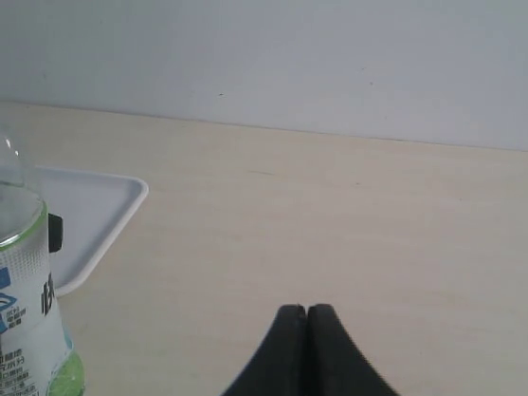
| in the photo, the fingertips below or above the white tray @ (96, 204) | Below. |
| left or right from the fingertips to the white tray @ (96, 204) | Left. |
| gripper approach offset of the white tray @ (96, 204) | 0.347 metres. |
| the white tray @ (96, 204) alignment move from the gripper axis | Left 0.205 metres, then down 0.087 metres. |
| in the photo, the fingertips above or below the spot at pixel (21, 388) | Above. |
